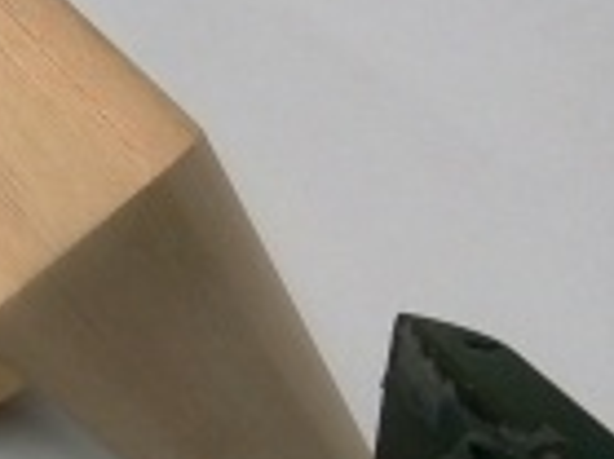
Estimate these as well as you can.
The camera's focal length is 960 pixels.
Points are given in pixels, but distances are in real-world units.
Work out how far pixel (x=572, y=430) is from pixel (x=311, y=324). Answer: Roughly 15.2cm.
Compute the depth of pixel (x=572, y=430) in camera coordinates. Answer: Roughly 8.2cm.
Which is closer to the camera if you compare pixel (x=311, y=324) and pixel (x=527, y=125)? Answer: Pixel (x=311, y=324).
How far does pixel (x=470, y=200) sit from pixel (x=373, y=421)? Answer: Roughly 7.6cm.
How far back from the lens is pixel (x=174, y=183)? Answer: Roughly 9.1cm.
